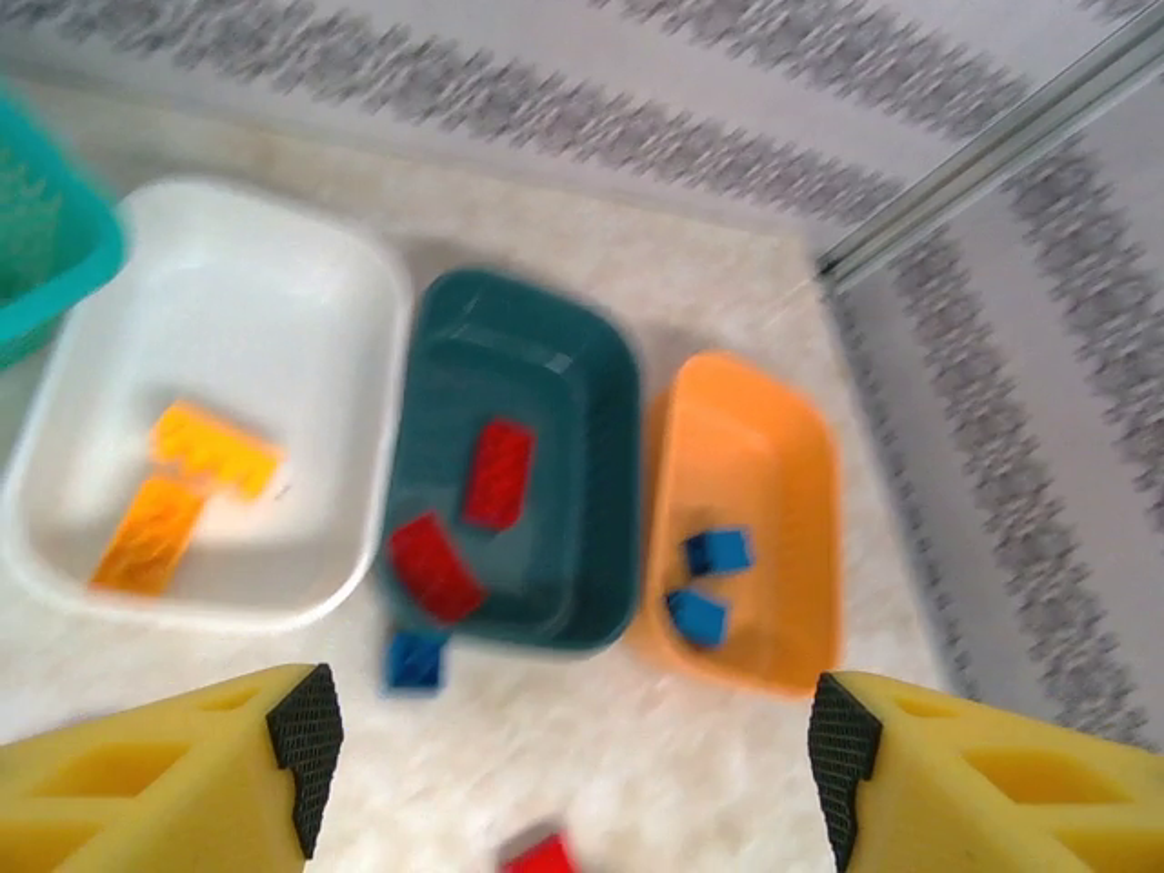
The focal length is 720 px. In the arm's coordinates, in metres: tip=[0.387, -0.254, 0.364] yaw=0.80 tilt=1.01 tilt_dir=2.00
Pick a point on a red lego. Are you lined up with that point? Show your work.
Red lego: at (495, 499)
Going straight down, the gripper lands at: (239, 767)
Gap right in the picture ≈ 0.122 m
Gap up in the picture ≈ 0.163 m
Picture right, in the arm's axes = (cos(yaw), sin(yaw)) = (cos(0.80), sin(0.80)) = (0.697, 0.717)
Picture up, in the arm's axes = (-sin(yaw), cos(yaw)) = (-0.717, 0.697)
Move = gap right × picture right + gap up × picture up = 0.122 × (0.697, 0.717) + 0.163 × (-0.717, 0.697) = (-0.032, 0.201) m
Goal = tip + move = (0.387, -0.254) + (-0.032, 0.201) = (0.355, -0.053) m
Distance to move = √((-0.032)² + 0.201²) = 0.204 m
Lined up (within 0.02 m)? 0.204 ≥ 0.02, so no
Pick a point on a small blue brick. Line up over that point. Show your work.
Small blue brick: at (697, 617)
Going straight down, the gripper lands at: (239, 767)
Gap right in the picture ≈ 0.269 m
Gap up in the picture ≈ 0.100 m
Picture right, in the arm's axes = (cos(yaw), sin(yaw)) = (cos(0.80), sin(0.80)) = (0.697, 0.717)
Picture up, in the arm's axes = (-sin(yaw), cos(yaw)) = (-0.717, 0.697)
Move = gap right × picture right + gap up × picture up = 0.269 × (0.697, 0.717) + 0.100 × (-0.717, 0.697) = (0.116, 0.263) m
Goal = tip + move = (0.387, -0.254) + (0.116, 0.263) = (0.503, 0.009) m
Distance to move = √(0.116² + 0.263²) = 0.287 m
Lined up to begin with (within 0.02 m)? 0.287 ≥ 0.02, so no
